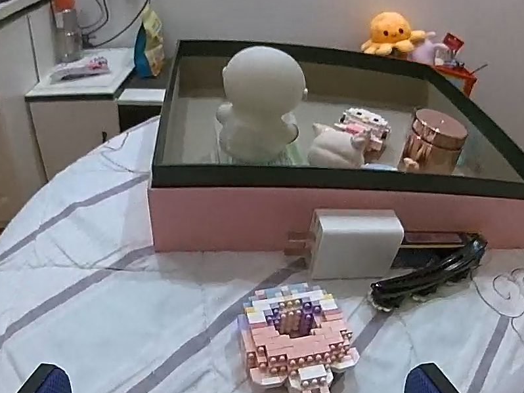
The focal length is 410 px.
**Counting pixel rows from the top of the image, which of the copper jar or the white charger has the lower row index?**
the copper jar

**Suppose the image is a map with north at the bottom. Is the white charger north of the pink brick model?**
no

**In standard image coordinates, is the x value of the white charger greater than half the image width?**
yes

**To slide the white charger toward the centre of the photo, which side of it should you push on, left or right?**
right

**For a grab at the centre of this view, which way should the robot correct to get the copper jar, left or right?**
right

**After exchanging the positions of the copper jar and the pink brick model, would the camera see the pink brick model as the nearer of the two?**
no

